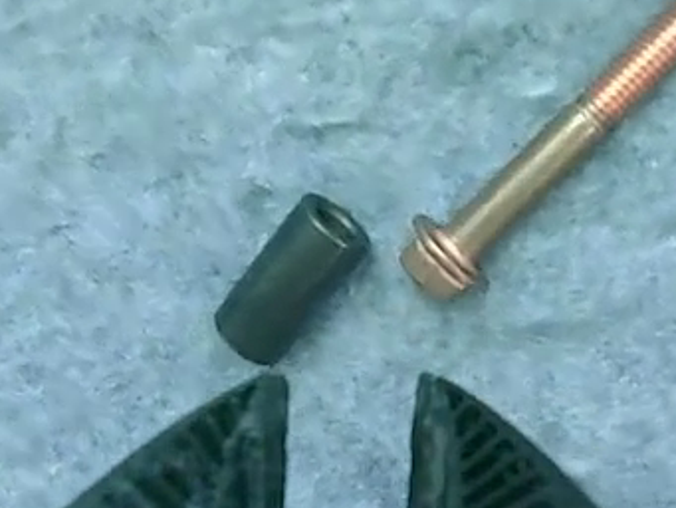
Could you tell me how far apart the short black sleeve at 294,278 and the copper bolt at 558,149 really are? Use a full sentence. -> The 3D distance between the short black sleeve at 294,278 and the copper bolt at 558,149 comes to 5.8 centimetres.
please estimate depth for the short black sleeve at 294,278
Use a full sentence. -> The short black sleeve at 294,278 lies at roughly 18.2 centimetres from the camera.
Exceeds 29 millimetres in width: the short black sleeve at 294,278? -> no
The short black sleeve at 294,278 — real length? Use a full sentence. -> The estimate for the length of the short black sleeve at 294,278 is 3.8 centimetres.
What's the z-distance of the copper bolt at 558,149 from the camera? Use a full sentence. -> The camera sees the copper bolt at 558,149 at a depth of 16.9 centimetres.
